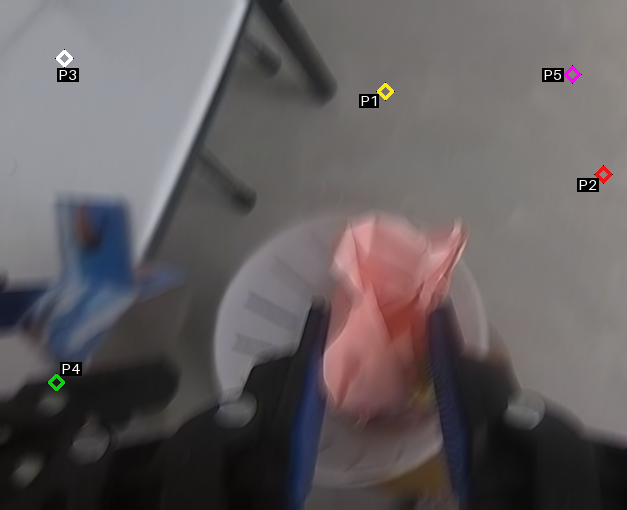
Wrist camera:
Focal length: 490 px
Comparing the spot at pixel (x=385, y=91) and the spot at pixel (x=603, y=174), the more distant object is the spot at pixel (x=385, y=91).
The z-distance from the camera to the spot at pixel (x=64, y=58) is 35.0 cm.
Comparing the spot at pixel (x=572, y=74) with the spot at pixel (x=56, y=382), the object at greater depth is the spot at pixel (x=572, y=74).
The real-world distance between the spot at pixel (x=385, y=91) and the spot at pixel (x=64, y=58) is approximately 89.7 cm.
